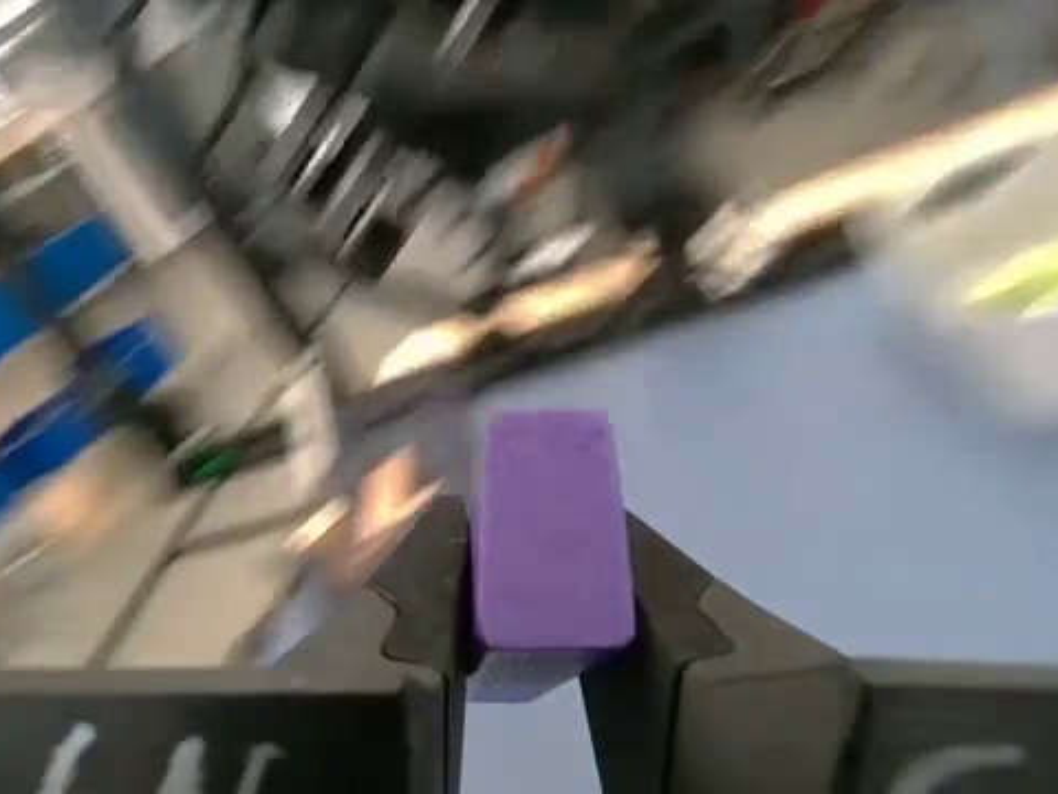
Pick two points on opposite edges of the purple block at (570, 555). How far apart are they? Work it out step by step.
Physical size ≈ 1.5 cm
Edge pixels: (472, 555), (627, 555)
Size in pixels = 627 - 472 = 155 px
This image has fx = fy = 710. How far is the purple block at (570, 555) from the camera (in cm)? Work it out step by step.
Depth = focal length * physical size / size in pixels = 710 * 1.5 / 155 = 6.9 cm
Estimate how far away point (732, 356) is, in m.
0.569
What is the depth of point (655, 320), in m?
0.664
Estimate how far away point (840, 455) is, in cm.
43.5
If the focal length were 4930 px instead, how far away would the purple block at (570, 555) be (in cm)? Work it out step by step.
Depth = focal length * physical size / size in pixels = 4930 * 1.5 / 155 = 47.7 cm
